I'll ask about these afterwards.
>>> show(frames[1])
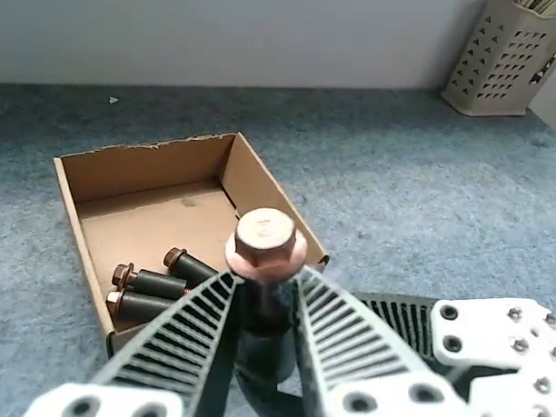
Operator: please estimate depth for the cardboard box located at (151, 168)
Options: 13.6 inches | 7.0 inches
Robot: 13.6 inches
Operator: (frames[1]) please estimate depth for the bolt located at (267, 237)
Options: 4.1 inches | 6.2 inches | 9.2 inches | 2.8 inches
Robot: 4.1 inches
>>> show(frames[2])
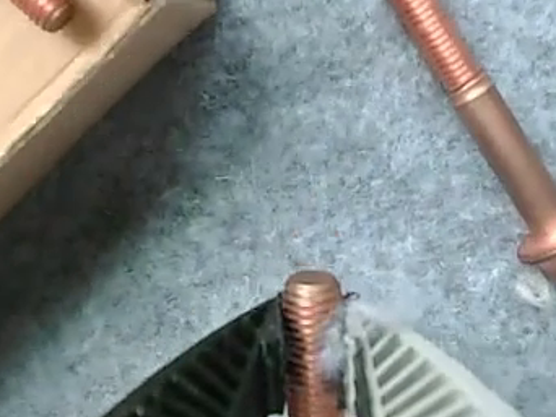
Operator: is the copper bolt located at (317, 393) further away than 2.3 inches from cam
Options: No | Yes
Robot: Yes
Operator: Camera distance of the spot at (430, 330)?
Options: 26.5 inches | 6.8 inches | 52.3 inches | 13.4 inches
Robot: 6.8 inches
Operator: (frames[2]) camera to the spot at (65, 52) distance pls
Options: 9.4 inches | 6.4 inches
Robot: 6.4 inches
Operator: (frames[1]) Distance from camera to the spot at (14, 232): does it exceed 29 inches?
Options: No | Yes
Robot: No
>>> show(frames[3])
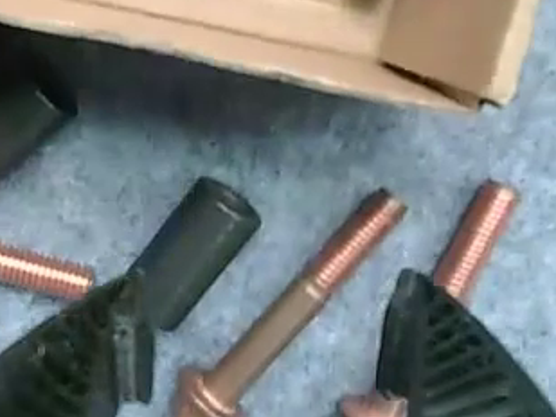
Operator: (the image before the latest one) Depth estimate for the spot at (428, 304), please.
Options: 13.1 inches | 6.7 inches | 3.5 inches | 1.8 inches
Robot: 6.7 inches
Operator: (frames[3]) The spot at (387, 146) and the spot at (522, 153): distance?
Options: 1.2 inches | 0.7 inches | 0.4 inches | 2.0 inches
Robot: 1.2 inches
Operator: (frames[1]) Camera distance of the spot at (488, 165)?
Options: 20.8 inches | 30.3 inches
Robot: 20.8 inches
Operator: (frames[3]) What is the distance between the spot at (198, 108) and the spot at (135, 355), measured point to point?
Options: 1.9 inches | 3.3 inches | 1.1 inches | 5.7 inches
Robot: 3.3 inches
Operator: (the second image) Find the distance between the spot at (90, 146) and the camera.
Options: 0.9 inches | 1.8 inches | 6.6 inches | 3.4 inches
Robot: 6.6 inches
